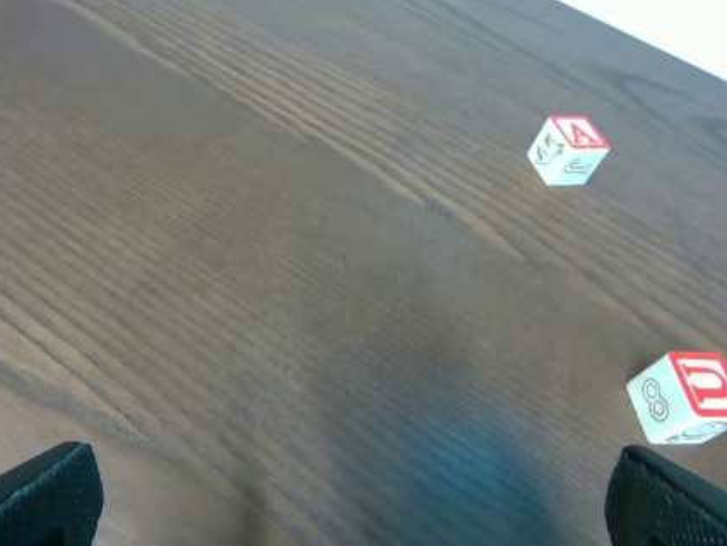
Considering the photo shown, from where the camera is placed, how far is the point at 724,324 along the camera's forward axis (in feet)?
1.01

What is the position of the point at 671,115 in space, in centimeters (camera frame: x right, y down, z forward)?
(24.2, -12.4, 44.1)

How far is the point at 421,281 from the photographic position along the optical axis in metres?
0.27

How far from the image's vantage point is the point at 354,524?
0.20m

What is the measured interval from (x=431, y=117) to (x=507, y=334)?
0.16 metres

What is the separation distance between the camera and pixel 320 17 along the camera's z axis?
401mm

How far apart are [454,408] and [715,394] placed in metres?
0.11

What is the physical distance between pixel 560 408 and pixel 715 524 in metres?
0.18

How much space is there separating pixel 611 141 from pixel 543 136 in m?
0.08

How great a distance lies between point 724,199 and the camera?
0.39m

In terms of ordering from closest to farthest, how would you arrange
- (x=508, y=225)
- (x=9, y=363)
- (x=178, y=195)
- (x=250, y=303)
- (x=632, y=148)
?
1. (x=9, y=363)
2. (x=250, y=303)
3. (x=178, y=195)
4. (x=508, y=225)
5. (x=632, y=148)

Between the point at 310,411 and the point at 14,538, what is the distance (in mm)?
149

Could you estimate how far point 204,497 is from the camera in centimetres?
18.8

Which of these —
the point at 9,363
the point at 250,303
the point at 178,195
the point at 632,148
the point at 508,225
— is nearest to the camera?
the point at 9,363

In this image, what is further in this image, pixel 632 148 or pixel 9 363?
pixel 632 148

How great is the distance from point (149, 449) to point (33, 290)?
0.08 metres

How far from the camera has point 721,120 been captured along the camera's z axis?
45.7 centimetres

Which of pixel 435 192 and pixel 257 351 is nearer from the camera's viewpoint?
pixel 257 351

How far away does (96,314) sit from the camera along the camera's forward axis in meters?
0.22

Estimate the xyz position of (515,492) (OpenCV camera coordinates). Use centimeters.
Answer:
(5.9, 8.6, 21.7)

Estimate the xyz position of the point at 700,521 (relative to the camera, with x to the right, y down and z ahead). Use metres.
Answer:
(0.043, 0.032, 0.072)

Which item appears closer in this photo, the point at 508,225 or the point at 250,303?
the point at 250,303

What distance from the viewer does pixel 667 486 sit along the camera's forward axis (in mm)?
79
